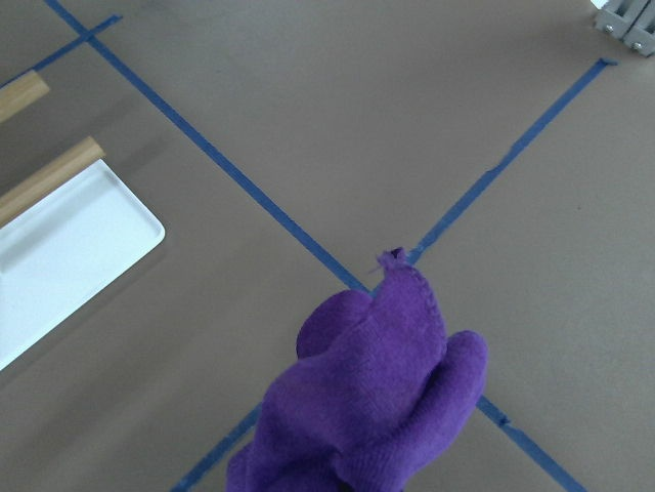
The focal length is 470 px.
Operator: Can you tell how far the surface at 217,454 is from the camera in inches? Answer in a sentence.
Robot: The depth at the surface at 217,454 is 13.1 inches.
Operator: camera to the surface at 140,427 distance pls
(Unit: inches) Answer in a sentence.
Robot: The surface at 140,427 lies at roughly 13.3 inches from the camera.
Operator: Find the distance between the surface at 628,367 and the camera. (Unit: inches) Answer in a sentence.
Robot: From the viewpoint of this photo, the surface at 628,367 is 13.9 inches away.
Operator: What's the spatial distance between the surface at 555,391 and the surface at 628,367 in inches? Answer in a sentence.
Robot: The distance separating the surface at 555,391 and the surface at 628,367 is roughly 2.4 inches.
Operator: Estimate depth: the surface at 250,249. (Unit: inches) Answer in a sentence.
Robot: The surface at 250,249 has a depth from the camera of 15.5 inches.
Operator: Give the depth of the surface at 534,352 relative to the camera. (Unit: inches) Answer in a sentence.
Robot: From where the picture was taken, the surface at 534,352 is about 14.1 inches away.
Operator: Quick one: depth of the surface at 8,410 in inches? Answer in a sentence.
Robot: The surface at 8,410 is at a depth of 13.5 inches.
